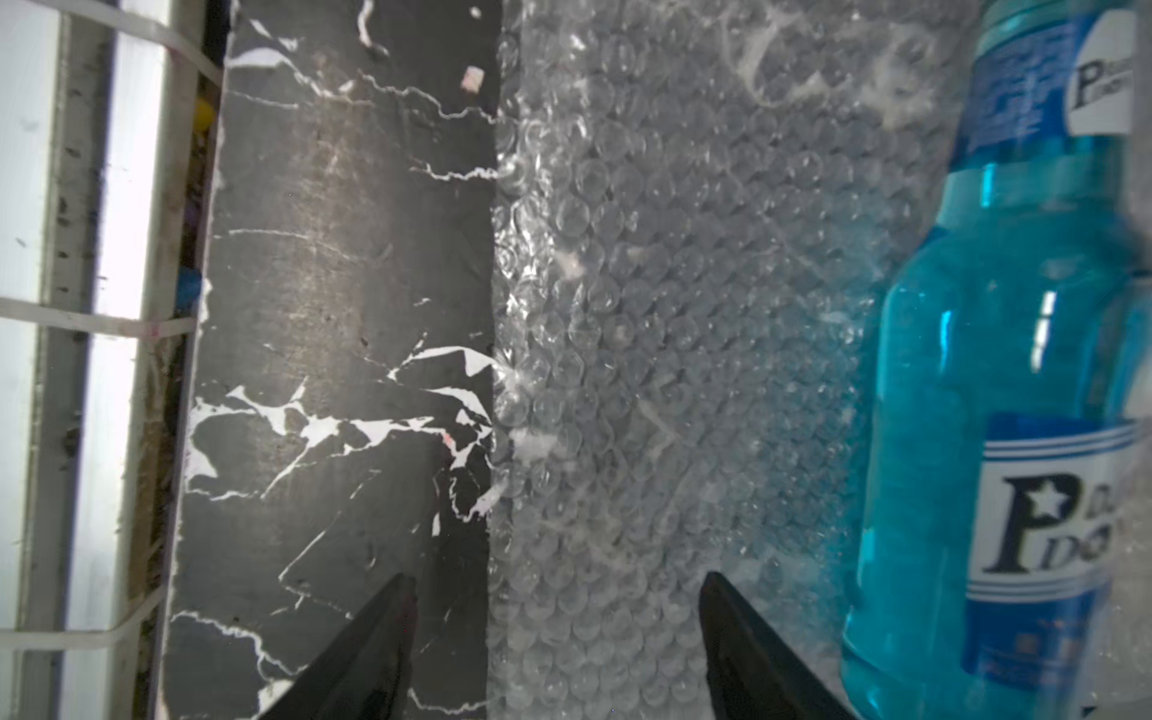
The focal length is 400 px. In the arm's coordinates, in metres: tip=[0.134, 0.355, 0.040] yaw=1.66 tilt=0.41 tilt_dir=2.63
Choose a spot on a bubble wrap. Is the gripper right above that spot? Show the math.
Bubble wrap: pixel (726, 141)
Where the gripper would land: (539, 531)
Gap right in the image ≈ 0.054 m
Gap up in the image ≈ 0.109 m
Image right, in the arm's axes = (cos(yaw), sin(yaw)) = (cos(1.66), sin(1.66)) = (-0.089, 0.996)
Image up, in the arm's axes = (-sin(yaw), cos(yaw)) = (-0.996, -0.089)
Move = gap right × image right + gap up × image up = 0.054 × (-0.089, 0.996) + 0.109 × (-0.996, -0.089) = (-0.113, 0.044) m
Target = tip + move = (0.134, 0.355) + (-0.113, 0.044) = (0.021, 0.399) m
Length of the move = √((-0.113)² + 0.044²) = 0.121 m
Lined up (within 0.02 m)? 0.121 ≥ 0.02, so no
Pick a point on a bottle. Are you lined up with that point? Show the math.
Bottle: pixel (1002, 431)
Where the gripper would land: (539, 531)
Gap right in the image ≈ 0.106 m
Gap up in the image ≈ 0.036 m
Image right, in the arm's axes = (cos(yaw), sin(yaw)) = (cos(1.66), sin(1.66)) = (-0.089, 0.996)
Image up, in the arm's axes = (-sin(yaw), cos(yaw)) = (-0.996, -0.089)
Move = gap right × image right + gap up × image up = 0.106 × (-0.089, 0.996) + 0.036 × (-0.996, -0.089) = (-0.045, 0.102) m
Target = tip + move = (0.134, 0.355) + (-0.045, 0.102) = (0.089, 0.457) m
Length of the move = √((-0.045)² + 0.102²) = 0.111 m
Lined up (within 0.02 m)? 0.111 ≥ 0.02, so no
